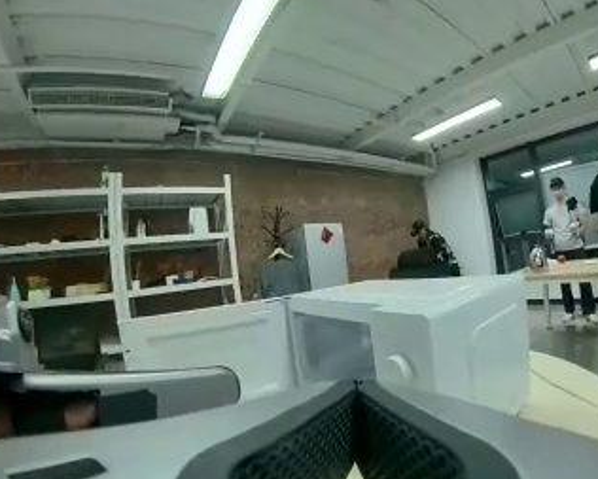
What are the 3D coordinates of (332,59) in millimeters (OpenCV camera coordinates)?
(247, -1659, 2397)

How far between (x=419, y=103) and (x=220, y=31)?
7.335ft

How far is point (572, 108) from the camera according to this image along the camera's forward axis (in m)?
2.63

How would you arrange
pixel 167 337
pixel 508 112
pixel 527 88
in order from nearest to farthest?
1. pixel 167 337
2. pixel 527 88
3. pixel 508 112

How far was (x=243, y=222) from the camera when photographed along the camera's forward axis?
11.416 ft

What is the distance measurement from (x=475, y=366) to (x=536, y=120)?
469.9 centimetres

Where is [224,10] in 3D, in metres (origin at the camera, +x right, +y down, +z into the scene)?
(-0.599, -1.613, 1.766)

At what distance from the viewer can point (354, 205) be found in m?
4.26

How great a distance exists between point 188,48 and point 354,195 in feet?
9.67

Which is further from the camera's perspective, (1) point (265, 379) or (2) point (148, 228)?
(2) point (148, 228)

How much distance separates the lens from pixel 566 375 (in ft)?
1.35

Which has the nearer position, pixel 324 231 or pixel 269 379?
pixel 269 379

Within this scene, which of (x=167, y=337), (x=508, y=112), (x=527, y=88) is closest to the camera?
(x=167, y=337)

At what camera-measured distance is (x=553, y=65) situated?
6.757 ft

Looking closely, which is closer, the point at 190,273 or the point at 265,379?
the point at 265,379

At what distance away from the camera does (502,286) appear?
35.7 centimetres

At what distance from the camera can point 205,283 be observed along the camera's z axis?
2.58 metres

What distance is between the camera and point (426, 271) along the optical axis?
2.17 m

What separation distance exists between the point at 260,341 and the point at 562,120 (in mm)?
4766

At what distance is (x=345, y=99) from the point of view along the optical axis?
3.09 meters

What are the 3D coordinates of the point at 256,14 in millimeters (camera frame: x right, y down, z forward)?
(-296, -1283, 1437)

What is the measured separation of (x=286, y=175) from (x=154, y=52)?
2.13 meters

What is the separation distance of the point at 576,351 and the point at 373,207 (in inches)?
133.08
